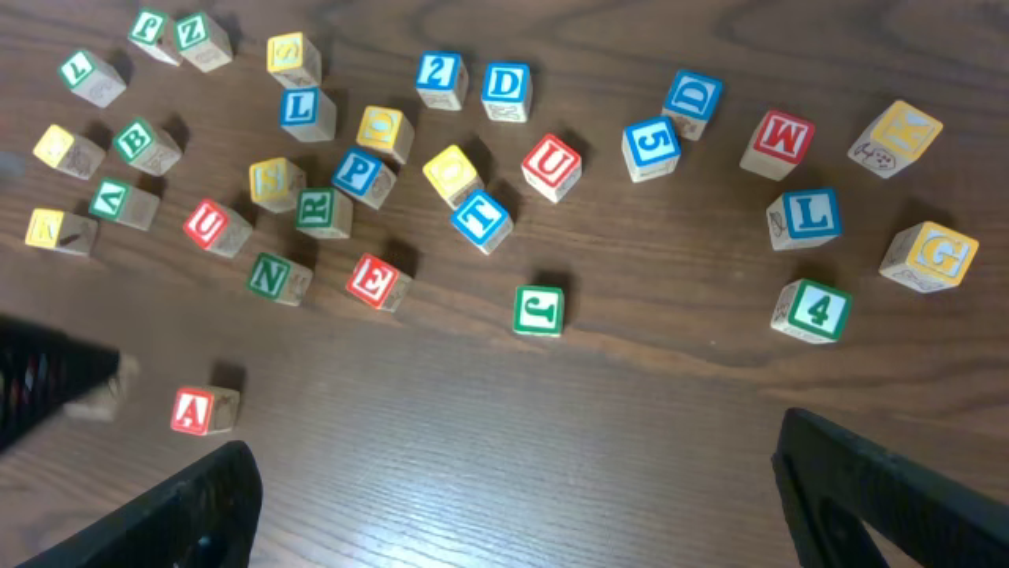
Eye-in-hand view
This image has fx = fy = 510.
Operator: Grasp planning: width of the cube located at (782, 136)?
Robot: 3.2 centimeters
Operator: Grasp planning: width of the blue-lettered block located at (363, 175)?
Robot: 4.0 centimeters
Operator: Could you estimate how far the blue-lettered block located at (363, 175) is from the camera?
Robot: 36.8 centimeters
